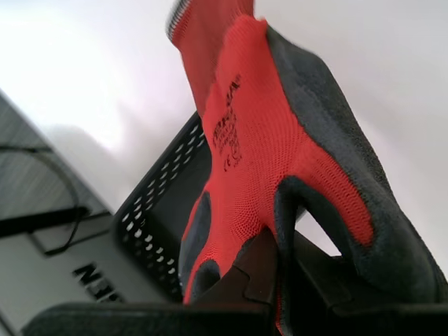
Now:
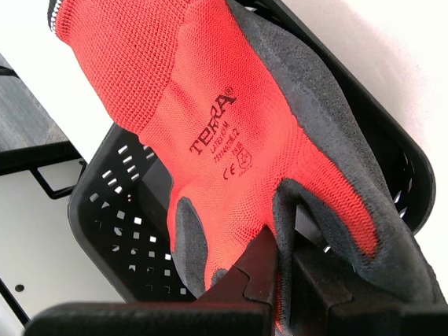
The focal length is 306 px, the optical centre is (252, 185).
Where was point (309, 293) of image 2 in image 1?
on the gripper
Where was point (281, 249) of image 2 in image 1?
on the gripper
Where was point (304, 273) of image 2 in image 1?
on the gripper
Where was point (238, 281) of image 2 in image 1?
on the gripper
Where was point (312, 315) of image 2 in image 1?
on the gripper
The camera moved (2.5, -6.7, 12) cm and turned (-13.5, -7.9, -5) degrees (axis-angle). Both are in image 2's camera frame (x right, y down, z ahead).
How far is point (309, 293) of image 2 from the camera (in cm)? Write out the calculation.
Same point in image 1: it moves with the camera, so can't triangulate
Depth ≈ 7.0 cm
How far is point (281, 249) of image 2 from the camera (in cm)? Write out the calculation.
Same point in image 1: it moves with the camera, so can't triangulate
Depth ≈ 8.8 cm
